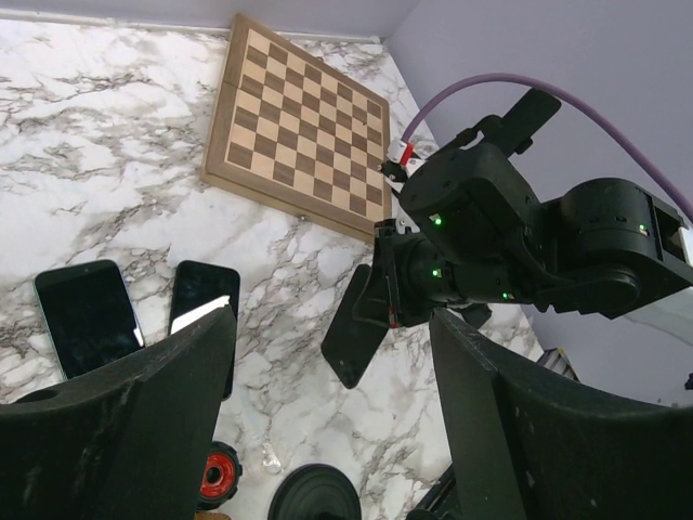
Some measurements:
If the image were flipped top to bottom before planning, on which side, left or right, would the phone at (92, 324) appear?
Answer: left
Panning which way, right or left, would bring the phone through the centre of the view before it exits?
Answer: left
